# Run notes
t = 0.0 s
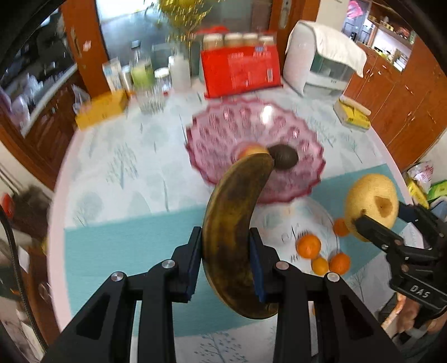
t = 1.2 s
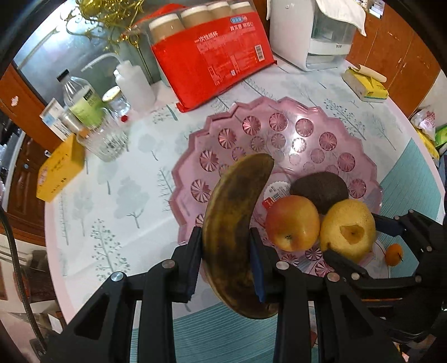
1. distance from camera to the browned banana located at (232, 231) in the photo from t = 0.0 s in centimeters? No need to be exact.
Around 10 cm.
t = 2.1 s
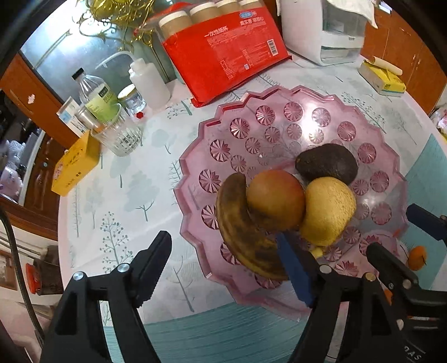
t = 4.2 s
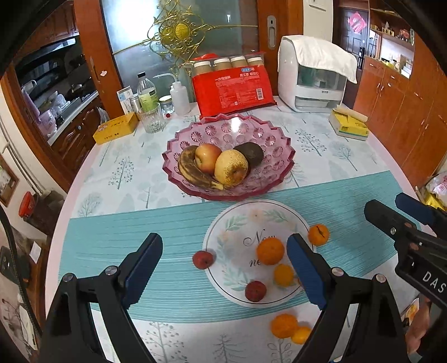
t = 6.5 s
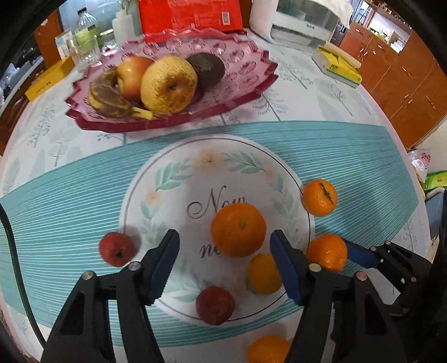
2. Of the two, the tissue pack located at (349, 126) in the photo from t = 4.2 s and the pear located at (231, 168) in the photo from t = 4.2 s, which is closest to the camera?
The pear is in front.
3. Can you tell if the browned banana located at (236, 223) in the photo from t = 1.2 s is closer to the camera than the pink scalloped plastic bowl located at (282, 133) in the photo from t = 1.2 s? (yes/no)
Yes
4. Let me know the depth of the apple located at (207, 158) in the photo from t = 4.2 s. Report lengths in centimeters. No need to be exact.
Estimated at 34 cm.
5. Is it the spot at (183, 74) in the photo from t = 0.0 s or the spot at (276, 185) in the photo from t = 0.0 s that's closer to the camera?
Going with the spot at (276, 185) in the photo from t = 0.0 s.
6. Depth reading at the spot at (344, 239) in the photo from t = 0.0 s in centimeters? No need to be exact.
Looks like 29 cm.
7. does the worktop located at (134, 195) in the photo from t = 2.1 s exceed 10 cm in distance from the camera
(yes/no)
Yes
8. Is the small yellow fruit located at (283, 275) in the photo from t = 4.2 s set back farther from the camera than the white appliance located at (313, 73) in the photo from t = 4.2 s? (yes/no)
No
